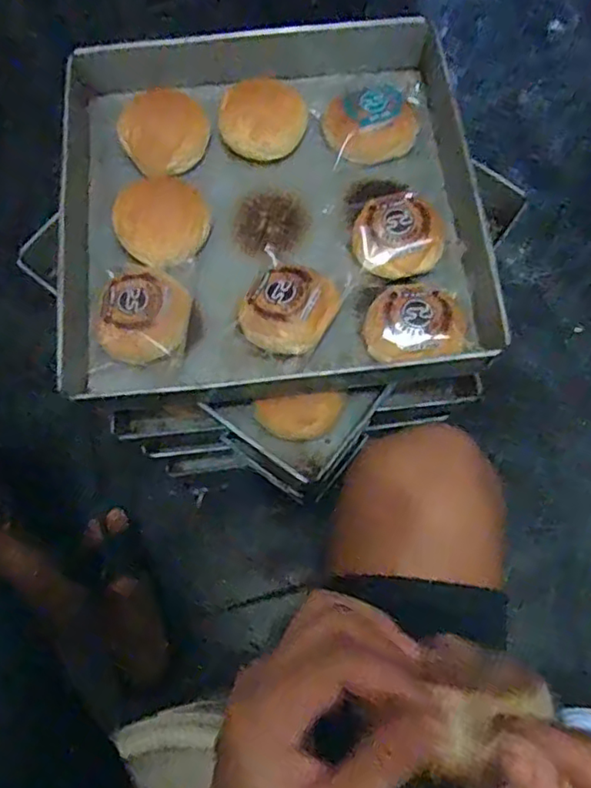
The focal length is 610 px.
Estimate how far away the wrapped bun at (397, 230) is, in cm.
62.4
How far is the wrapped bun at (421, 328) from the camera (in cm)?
58.7
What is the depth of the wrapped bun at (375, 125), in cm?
66.6
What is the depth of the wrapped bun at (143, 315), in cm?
59.7
